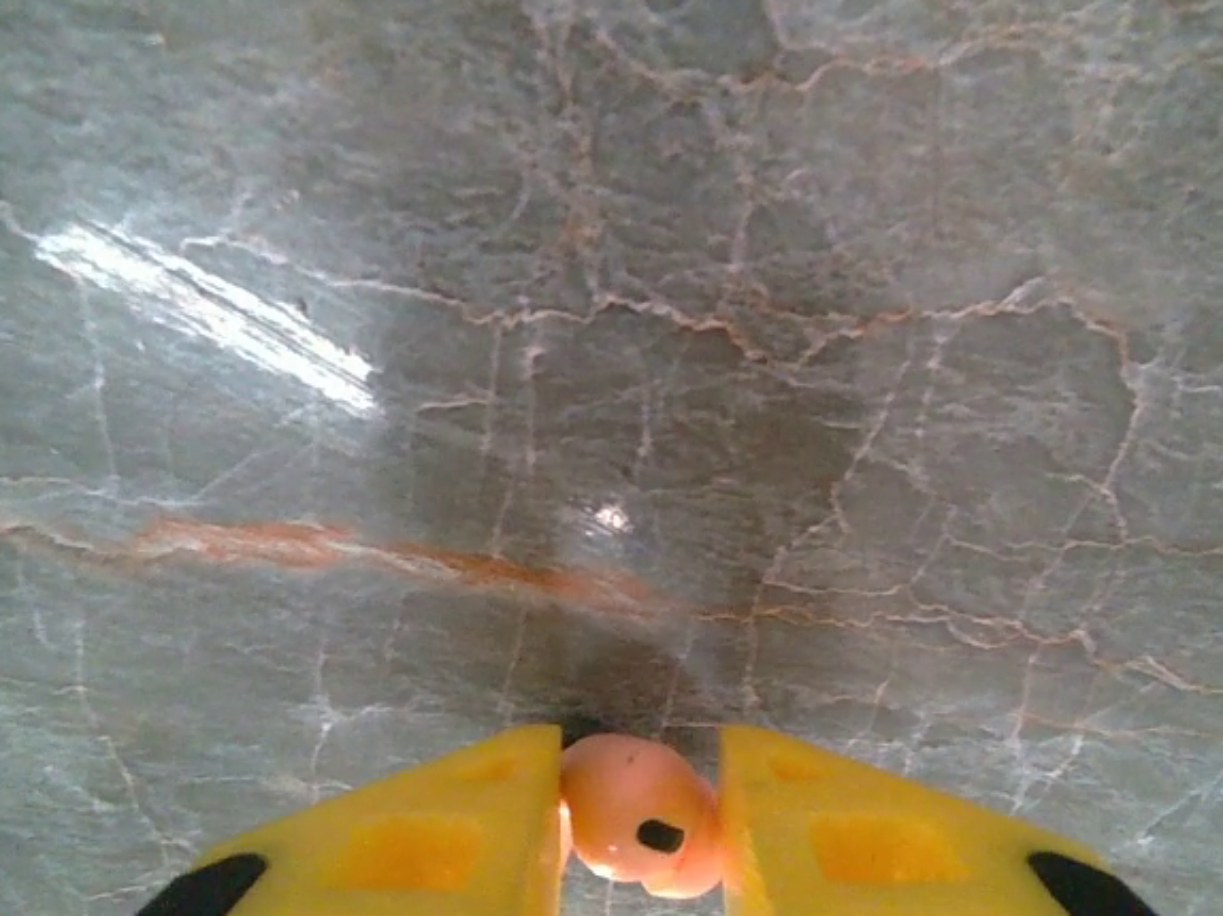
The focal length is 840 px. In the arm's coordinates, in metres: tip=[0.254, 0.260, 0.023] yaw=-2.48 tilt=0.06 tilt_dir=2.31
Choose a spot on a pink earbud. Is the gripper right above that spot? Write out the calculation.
Pink earbud: at (640, 814)
Where the gripper would land: (644, 764)
Gap right in the picture ≈ -0.001 m
Gap up in the picture ≈ -0.001 m
Picture right, in the arm's axes = (cos(yaw), sin(yaw)) = (cos(-2.48), sin(-2.48)) = (-0.789, -0.614)
Picture up, in the arm's axes = (-sin(yaw), cos(yaw)) = (0.614, -0.789)
Move = gap right × picture right + gap up × picture up = -0.001 × (-0.789, -0.614) + (-0.001) × (0.614, -0.789) = (0.000, 0.001) m
New position = tip + move = (0.254, 0.260) + (0.000, 0.001) = (0.254, 0.261) m
Length of the move = √(0.000² + 0.001²) = 0.001 m
Lined up (within 0.02 m)? 0.001 < 0.02, so yes
